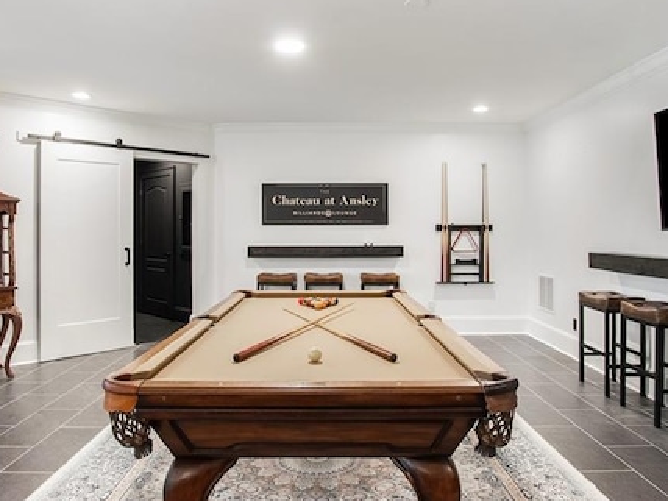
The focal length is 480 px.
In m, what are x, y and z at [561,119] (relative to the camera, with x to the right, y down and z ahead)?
(2.35, -1.36, 5.03)

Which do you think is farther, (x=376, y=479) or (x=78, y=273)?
(x=78, y=273)

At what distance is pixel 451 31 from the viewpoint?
10.1ft

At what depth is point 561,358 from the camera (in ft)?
15.8

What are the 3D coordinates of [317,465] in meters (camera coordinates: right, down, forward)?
(-0.09, 1.13, 2.58)

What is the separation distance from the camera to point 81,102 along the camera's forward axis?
4.72m

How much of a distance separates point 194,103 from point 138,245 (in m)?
3.45

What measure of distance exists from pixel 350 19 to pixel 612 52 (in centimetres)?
202

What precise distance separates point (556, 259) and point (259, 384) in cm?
454

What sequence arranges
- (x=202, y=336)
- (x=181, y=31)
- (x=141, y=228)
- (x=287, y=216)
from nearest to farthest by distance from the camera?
(x=202, y=336) → (x=181, y=31) → (x=287, y=216) → (x=141, y=228)

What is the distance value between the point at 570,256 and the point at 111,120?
16.4 ft

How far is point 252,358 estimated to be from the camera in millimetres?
1928

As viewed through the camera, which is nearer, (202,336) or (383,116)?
(202,336)

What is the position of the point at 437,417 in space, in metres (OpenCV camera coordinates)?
(0.32, 0.51, 1.52)

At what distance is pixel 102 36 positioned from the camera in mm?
3076

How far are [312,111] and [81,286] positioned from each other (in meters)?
3.04

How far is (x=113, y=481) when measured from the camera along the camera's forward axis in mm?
2417

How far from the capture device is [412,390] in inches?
58.9

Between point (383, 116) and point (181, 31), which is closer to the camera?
point (181, 31)

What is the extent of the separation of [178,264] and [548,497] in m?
5.63

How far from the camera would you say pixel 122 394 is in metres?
1.47

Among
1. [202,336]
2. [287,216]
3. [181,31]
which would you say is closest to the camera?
[202,336]

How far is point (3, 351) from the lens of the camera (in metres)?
4.45
